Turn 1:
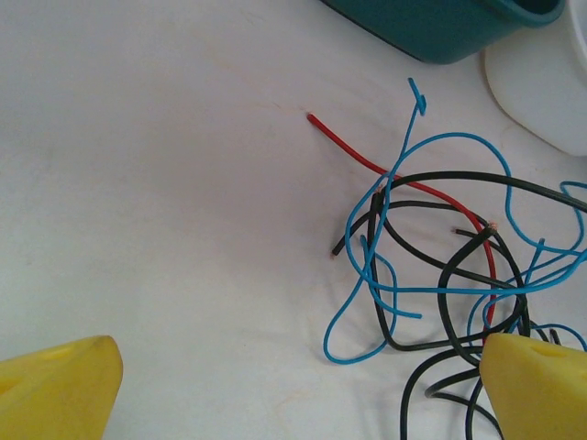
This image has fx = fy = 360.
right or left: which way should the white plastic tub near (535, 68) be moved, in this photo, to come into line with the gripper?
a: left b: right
a
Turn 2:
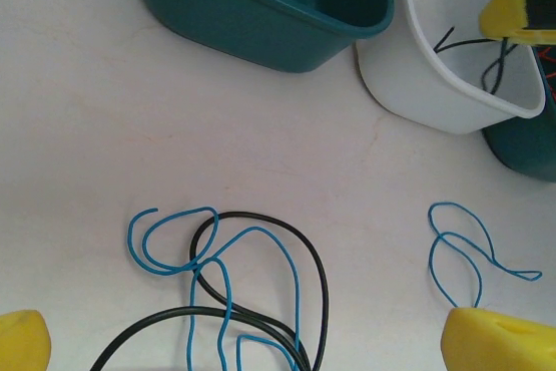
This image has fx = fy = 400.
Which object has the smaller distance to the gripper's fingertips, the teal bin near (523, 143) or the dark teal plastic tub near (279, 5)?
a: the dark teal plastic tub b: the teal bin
a
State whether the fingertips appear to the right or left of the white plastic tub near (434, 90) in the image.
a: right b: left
b
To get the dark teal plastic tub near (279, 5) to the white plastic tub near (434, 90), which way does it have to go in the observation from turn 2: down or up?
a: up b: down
b
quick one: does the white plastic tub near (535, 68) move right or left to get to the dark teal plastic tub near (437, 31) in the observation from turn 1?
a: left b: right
a
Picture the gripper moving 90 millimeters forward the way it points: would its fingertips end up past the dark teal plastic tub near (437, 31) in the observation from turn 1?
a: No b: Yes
a
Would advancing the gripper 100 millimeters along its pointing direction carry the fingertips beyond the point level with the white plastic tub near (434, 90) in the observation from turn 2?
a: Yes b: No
b
